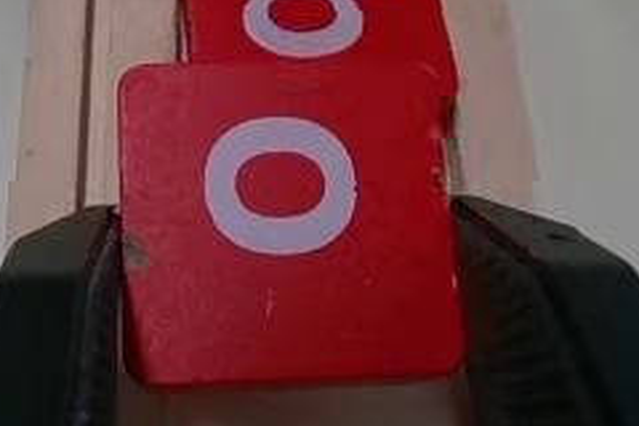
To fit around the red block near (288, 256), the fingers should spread 0.028 m.
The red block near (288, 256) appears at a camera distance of 0.090 m.
